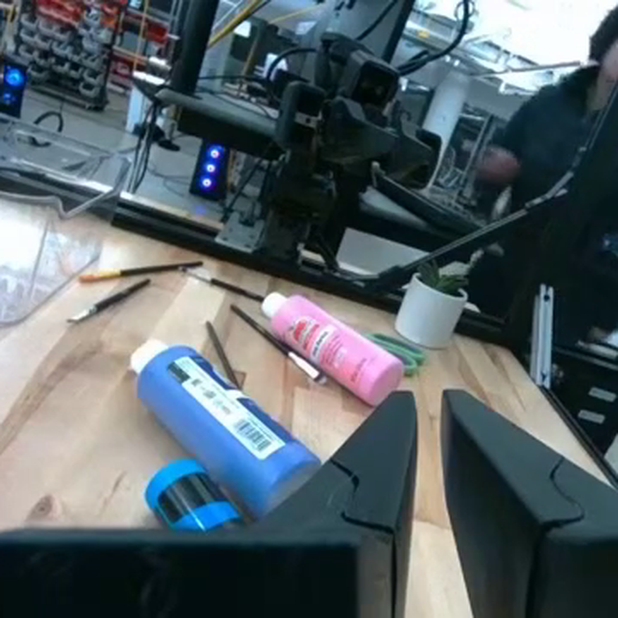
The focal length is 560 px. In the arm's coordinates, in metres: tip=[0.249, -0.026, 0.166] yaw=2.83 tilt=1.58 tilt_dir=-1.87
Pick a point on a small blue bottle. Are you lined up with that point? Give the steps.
Small blue bottle: at (249, 454)
Going straight down, the gripper lands: below the picture
Gap right in the picture: about -0.038 m
Gap up in the picture: about 0.174 m
Picture right, in the arm's axes = (cos(yaw), sin(yaw)) = (cos(2.83), sin(2.83)) = (-0.952, 0.307)
Picture up, in the arm's axes = (-sin(yaw), cos(yaw)) = (-0.307, -0.952)
Move = gap right * picture right + gap up * picture up = -0.038 * (-0.952, 0.307) + 0.174 * (-0.307, -0.952) = (-0.017, -0.177) m
Goal = tip + move = (0.249, -0.026) + (-0.017, -0.177) = (0.232, -0.203) m
Length of the move = sqrt((-0.017)^2 + (-0.177)^2) = 0.178 m
Lined up (within 0.02 m)? 0.178 >= 0.02, so no
